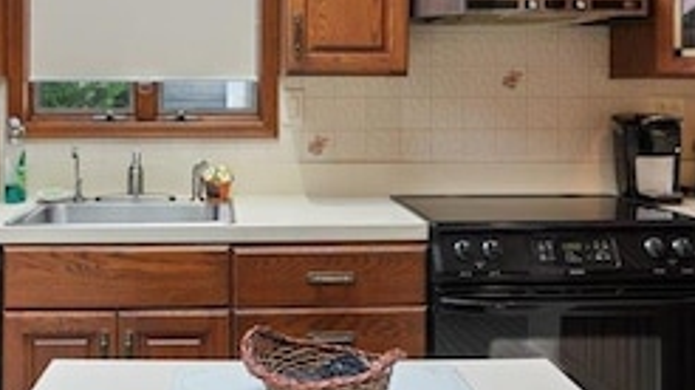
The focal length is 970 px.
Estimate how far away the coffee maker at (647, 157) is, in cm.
307.6
